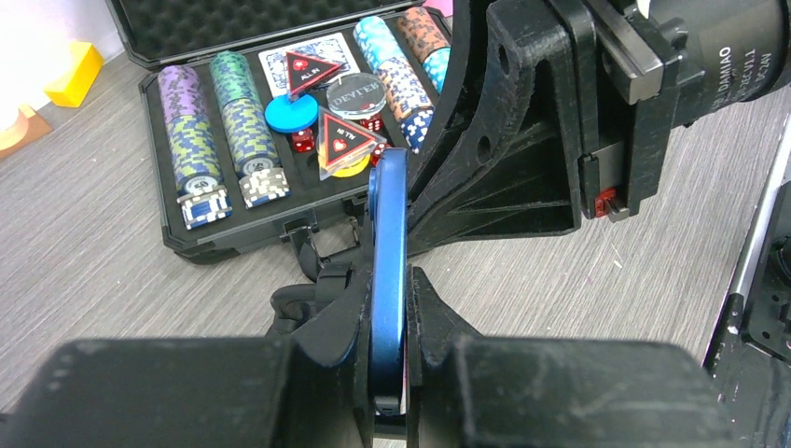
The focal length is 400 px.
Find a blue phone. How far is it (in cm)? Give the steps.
Position in the image: (388, 175)
Endpoints: (385, 414), (388, 148)
Span in the image = √((388 − 385)² + (414 − 148)²) = 266 px
Actual span ≈ 7.1 cm
Distance = focal length × actual span / span in the image = 400 × 7.1 / 266 = 10.7 cm
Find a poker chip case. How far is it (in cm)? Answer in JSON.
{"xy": [173, 32], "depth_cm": 42.5}
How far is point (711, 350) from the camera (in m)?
0.357
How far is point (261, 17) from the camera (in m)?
0.443
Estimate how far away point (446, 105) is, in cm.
15.4
